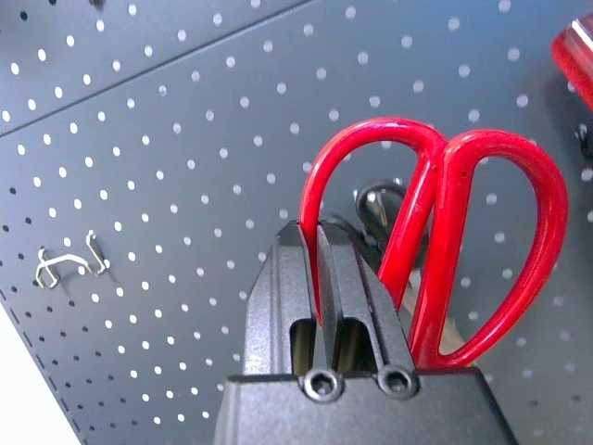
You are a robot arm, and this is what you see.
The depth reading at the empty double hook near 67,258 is 10.8 inches.
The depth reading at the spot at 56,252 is 10.9 inches.
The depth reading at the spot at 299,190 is 8.3 inches.
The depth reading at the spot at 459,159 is 5.7 inches.
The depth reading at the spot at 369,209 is 7.8 inches.
